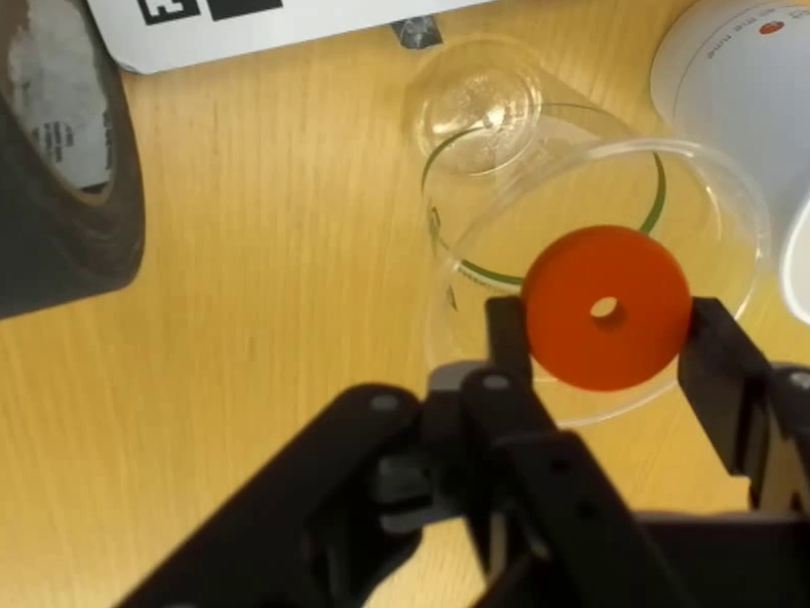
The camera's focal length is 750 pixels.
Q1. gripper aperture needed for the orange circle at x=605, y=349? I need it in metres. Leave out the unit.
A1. 0.036

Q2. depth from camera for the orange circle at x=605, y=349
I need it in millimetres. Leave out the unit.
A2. 160

